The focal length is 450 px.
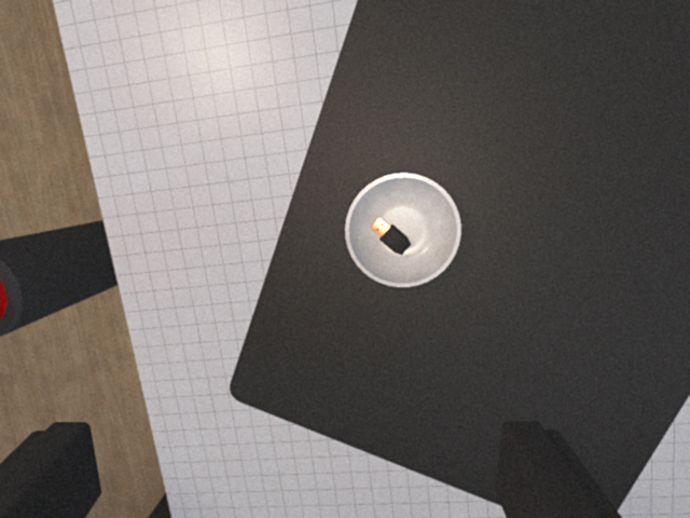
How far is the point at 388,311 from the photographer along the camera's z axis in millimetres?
397

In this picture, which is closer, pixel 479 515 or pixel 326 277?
pixel 326 277

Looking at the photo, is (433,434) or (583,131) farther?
(433,434)

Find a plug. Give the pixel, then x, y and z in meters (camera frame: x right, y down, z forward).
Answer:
(391, 236), at (0.039, -0.018, 0.368)

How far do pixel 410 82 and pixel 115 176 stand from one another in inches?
10.58

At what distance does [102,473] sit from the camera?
1.526 metres

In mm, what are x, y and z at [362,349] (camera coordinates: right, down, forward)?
(16, 82, 407)

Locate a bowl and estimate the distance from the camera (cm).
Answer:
(414,219), 37.4 cm

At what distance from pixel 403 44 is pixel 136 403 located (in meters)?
1.464

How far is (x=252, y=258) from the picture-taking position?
40.1 centimetres

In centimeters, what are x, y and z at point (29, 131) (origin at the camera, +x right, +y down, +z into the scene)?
(-91.8, -37.2, 130.0)

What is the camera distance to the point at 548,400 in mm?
398

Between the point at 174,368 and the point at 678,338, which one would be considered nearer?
the point at 678,338

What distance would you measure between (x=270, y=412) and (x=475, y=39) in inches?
14.64

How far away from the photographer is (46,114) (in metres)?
1.284

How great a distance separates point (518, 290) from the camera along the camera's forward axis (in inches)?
14.97

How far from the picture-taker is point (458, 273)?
1.256 ft

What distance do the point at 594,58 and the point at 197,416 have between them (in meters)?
0.465

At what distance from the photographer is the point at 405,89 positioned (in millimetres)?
357
